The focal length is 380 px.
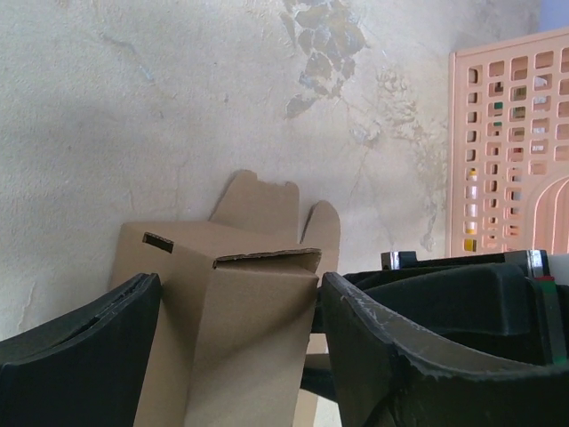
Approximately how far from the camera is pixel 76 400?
0.08m

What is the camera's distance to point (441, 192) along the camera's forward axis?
45.4 cm

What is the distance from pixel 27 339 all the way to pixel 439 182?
0.44 m

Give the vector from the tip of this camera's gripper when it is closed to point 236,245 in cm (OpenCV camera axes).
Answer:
(-0.2, -1.3, 1.1)

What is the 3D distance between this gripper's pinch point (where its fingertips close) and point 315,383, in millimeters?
55

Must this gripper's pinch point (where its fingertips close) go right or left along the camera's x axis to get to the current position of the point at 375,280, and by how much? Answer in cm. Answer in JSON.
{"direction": "right", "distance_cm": 6.3}

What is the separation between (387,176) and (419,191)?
6.7 centimetres

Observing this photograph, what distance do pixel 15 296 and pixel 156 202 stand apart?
8.1cm

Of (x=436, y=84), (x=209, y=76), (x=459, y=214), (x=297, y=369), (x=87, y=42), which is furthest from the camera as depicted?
(x=459, y=214)

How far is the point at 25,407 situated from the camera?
0.06 metres

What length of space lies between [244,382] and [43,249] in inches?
4.48

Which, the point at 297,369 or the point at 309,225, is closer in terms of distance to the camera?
the point at 297,369

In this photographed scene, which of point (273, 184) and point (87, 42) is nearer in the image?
point (87, 42)

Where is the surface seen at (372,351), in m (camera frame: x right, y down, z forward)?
(0.020, 0.031, 0.087)

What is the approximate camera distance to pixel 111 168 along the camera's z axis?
0.19 metres

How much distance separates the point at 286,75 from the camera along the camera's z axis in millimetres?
271

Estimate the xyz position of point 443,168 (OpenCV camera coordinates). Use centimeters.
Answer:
(18.3, -5.2, 45.4)

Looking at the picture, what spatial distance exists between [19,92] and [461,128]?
0.43m

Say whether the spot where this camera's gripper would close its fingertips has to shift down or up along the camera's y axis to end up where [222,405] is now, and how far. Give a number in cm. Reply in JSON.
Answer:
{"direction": "down", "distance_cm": 4.1}

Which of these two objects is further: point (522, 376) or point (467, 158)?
point (467, 158)

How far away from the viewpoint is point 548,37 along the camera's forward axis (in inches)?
15.04

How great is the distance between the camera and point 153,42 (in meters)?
0.20

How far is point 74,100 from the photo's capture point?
0.578 ft

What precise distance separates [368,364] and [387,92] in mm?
317

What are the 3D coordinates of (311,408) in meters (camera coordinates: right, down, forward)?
(0.022, 0.157, 0.307)

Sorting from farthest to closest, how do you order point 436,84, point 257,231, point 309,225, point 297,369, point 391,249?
point 436,84
point 391,249
point 309,225
point 257,231
point 297,369

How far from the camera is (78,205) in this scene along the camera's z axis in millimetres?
181
